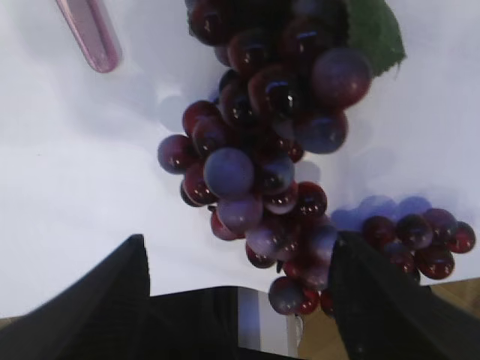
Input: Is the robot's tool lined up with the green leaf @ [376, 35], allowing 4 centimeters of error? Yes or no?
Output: no
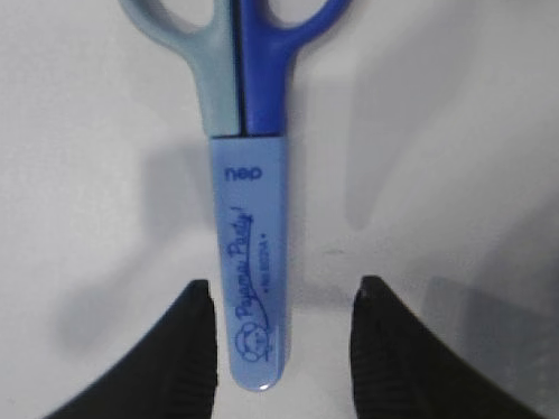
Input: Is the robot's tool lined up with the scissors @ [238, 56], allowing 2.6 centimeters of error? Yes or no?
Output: no
